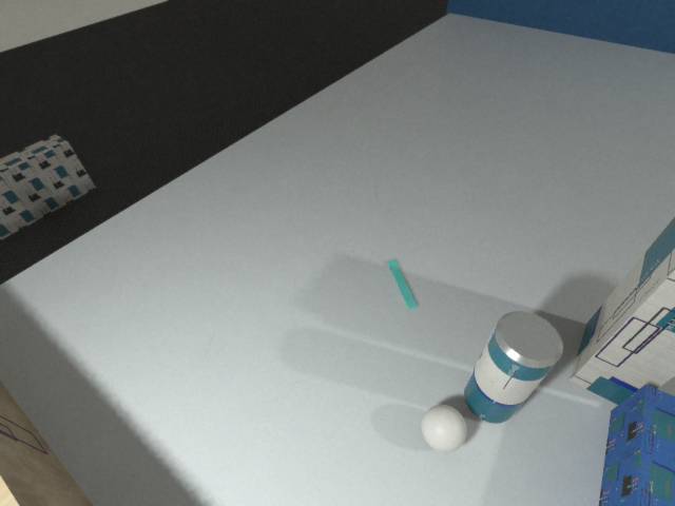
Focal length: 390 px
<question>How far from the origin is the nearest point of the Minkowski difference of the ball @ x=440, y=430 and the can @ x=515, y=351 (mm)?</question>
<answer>21 mm</answer>
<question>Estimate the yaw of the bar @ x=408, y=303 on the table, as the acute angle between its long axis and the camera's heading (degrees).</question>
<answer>13 deg</answer>
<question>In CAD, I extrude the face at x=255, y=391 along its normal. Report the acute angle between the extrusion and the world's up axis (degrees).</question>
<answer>0 deg</answer>
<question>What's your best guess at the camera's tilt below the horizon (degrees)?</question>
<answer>48 deg</answer>
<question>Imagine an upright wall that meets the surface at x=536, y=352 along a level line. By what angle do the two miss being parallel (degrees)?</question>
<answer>90 deg</answer>
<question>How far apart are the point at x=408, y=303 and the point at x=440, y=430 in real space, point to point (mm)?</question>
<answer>173 mm</answer>
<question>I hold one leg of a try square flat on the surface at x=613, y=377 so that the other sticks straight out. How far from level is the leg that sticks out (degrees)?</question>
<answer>0 deg</answer>
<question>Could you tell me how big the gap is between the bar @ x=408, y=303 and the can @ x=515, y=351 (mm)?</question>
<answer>108 mm</answer>
